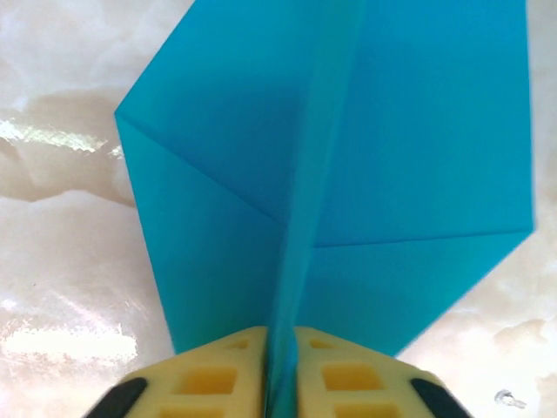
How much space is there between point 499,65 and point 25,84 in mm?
123

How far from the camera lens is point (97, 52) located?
77mm

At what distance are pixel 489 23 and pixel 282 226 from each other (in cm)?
8.1

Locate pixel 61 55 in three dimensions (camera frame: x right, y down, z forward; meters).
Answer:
(-0.049, -0.035, 0.076)

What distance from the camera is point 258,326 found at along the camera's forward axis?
0.293ft

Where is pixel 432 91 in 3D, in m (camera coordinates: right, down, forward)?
(0.043, -0.034, 0.096)

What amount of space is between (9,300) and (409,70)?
4.73 inches

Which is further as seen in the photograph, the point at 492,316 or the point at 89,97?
the point at 492,316

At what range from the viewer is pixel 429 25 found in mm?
92

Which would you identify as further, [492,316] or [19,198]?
[492,316]

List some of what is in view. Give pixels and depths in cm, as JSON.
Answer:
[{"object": "paper plane", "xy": [365, 140], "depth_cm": 9.7}]

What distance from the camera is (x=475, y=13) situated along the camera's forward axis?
0.093 m

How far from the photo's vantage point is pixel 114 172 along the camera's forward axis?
83 mm

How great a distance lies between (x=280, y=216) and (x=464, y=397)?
93 mm

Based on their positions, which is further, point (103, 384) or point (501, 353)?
point (501, 353)

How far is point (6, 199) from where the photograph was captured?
0.262 feet

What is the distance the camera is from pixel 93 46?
3.03 inches

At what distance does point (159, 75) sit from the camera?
0.265 ft
